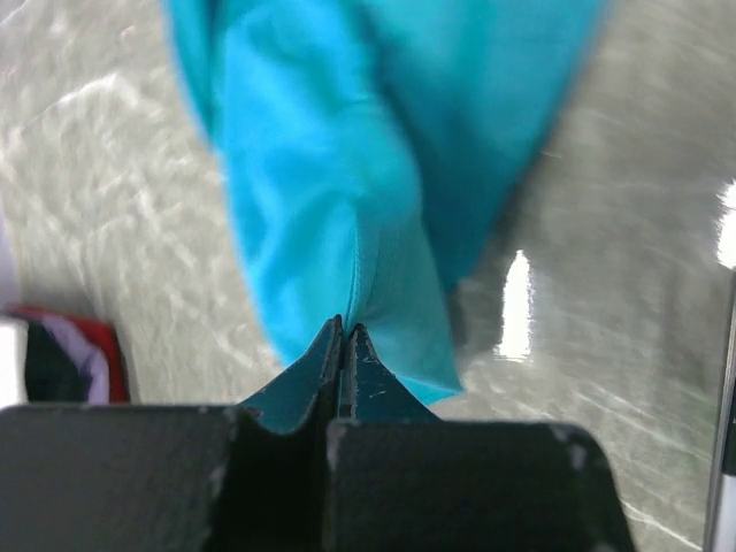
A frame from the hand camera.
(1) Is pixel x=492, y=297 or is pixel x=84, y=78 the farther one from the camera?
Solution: Pixel x=84, y=78.
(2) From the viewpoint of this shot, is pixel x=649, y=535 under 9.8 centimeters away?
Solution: No.
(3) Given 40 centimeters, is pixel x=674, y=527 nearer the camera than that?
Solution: Yes.
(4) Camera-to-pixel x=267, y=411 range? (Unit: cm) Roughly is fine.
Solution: About 8 centimeters.
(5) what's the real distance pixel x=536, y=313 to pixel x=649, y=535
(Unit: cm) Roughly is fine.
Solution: About 14 centimeters.
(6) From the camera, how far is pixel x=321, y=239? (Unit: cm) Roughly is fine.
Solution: About 25 centimeters.
